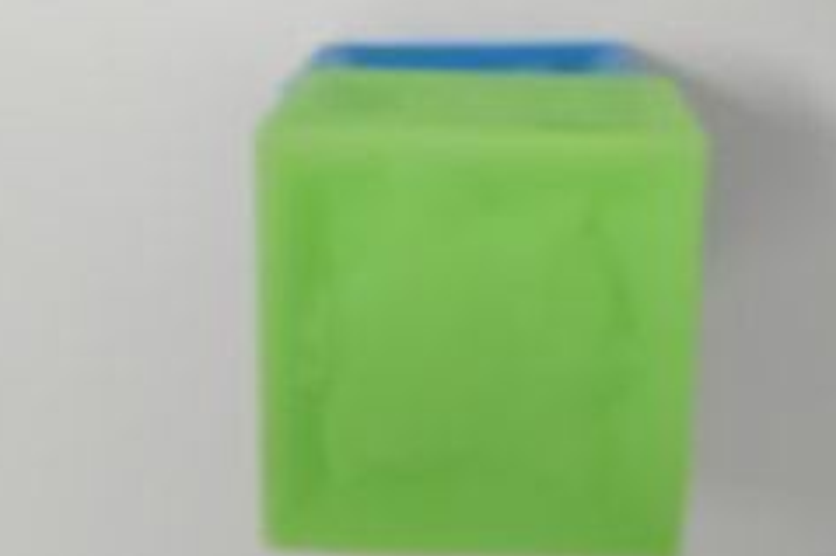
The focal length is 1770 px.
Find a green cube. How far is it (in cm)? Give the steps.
Location: (484, 215)
Opposite edges: (264, 302), (697, 302)
Apparent span = 697 − 264 = 433 px
Actual span ≈ 5.3 cm
Depth = focal length × actual span ÷ apparent span = 1770 × 5.3 ÷ 433 = 21.7 cm
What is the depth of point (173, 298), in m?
0.32
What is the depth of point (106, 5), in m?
0.31
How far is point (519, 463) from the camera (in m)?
0.22
